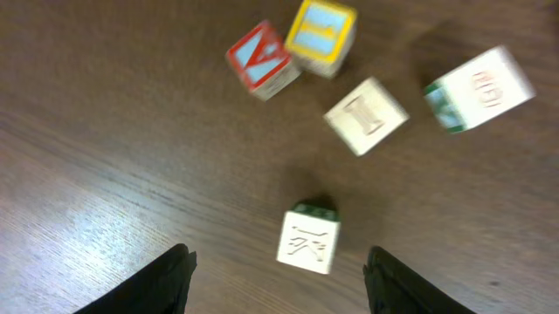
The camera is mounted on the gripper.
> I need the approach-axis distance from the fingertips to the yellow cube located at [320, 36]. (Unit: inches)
3.9 inches
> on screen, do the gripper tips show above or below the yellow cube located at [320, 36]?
Below
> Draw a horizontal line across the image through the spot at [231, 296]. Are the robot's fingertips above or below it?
Above
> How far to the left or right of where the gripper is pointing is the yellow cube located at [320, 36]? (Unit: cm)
Right by 2.4 centimetres
